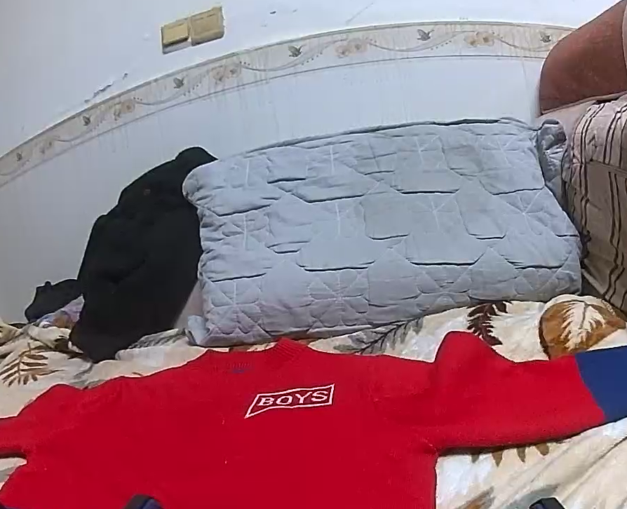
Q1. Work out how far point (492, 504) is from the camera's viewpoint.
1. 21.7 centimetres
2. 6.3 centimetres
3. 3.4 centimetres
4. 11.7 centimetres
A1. 1. 21.7 centimetres

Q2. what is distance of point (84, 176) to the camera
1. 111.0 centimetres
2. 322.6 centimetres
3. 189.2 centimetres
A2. 1. 111.0 centimetres

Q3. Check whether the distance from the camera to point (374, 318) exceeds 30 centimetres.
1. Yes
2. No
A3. 1. Yes

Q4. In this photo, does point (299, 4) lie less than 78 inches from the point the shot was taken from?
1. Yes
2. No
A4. 1. Yes

